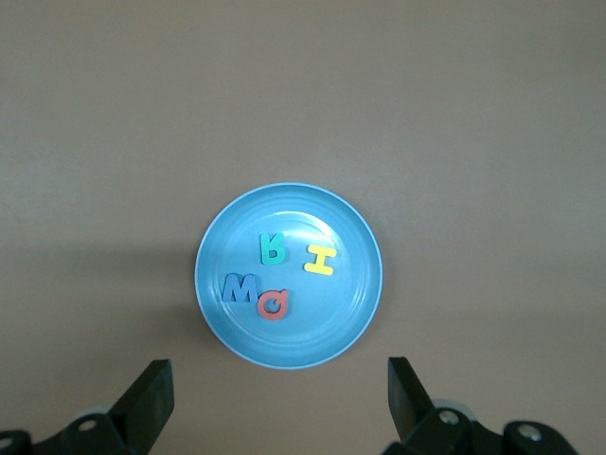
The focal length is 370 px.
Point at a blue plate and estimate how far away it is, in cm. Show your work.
Pixel: (289, 277)
Edge pixels: (195, 275), (382, 275)
Apparent size = 382 − 195 = 187 px
Physical size ≈ 19.6 cm
Depth = focal length × physical size ÷ apparent size = 370 × 19.6 ÷ 187 = 38.8 cm
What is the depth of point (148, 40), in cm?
39.9
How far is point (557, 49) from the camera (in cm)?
42.2
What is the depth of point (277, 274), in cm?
40.4
